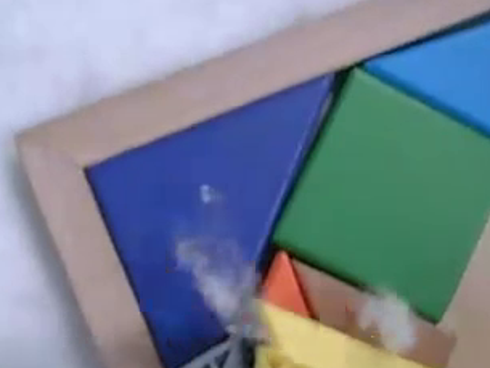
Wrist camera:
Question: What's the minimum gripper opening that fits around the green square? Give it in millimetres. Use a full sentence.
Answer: The real width of the green square is roughly 34 millimeters.

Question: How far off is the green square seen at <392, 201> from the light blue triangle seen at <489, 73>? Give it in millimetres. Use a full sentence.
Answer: Taking depth into account, the light blue triangle seen at <489, 73> and the green square seen at <392, 201> are 30 millimeters apart.

